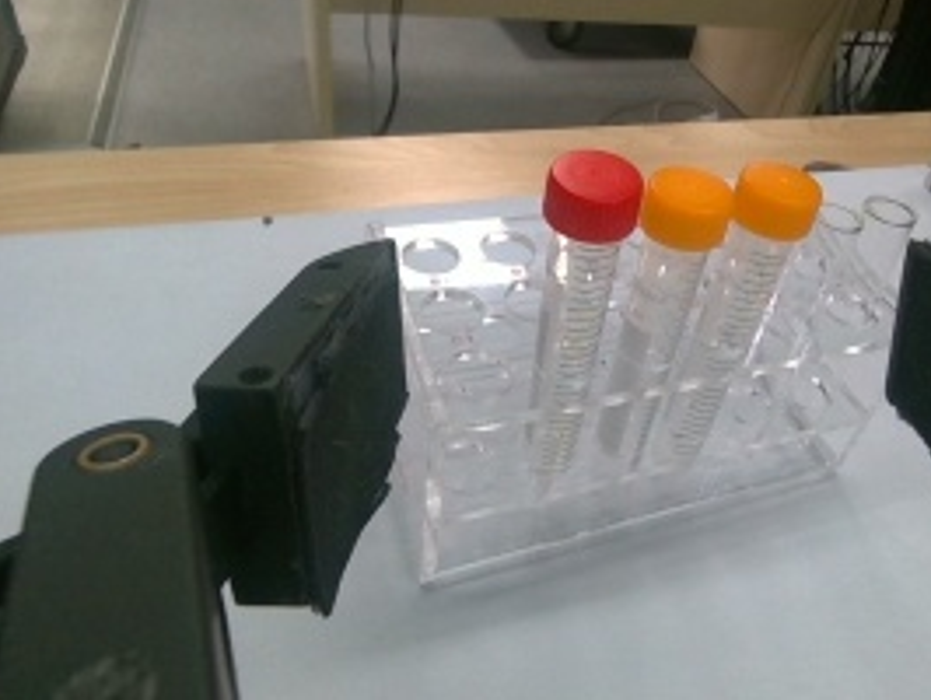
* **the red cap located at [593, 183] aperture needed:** 1.9 centimeters
